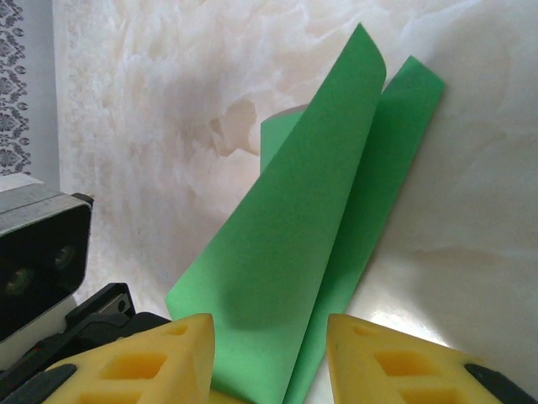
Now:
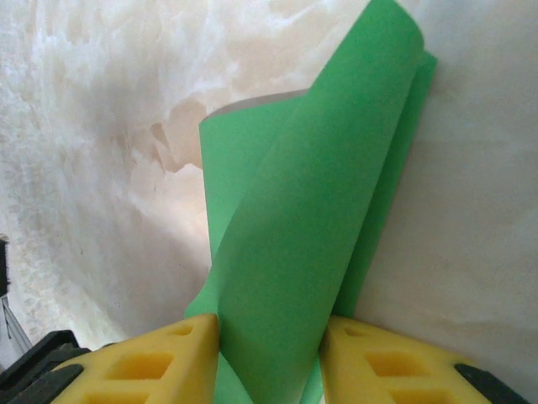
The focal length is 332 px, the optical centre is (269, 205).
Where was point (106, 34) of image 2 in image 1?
[181, 52]
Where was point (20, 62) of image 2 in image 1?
[105, 76]
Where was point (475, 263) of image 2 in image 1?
[438, 204]
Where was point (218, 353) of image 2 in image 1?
moved
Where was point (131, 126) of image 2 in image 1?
[194, 122]
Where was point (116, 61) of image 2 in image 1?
[187, 72]
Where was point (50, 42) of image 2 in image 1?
[133, 59]
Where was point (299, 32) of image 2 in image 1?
[325, 47]
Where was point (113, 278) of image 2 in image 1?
[165, 251]
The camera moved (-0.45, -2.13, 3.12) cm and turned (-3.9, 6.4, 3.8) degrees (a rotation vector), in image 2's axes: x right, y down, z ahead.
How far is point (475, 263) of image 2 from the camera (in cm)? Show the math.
Same point in image 1: (438, 204)
Lens distortion: small
Without the rotation = (438, 204) rotated by (3.9, -6.4, -3.8) degrees = (393, 172)
Shift in y = 172 - 263 = -91 px
Pixels from centre = 172 - 205 = -33 px
Depth = (focal length · move down - pixels from centre · move ahead) / shift = (332 · (-2.13) - (-33) · 3.12) / (-91) = (-707.16 - (-102.96)) / (-91) = -604.2 / (-91) = 6.6 cm
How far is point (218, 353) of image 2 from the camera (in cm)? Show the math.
Same point in image 1: it moved, so can't triangulate
Depth ≈ 9.1 cm
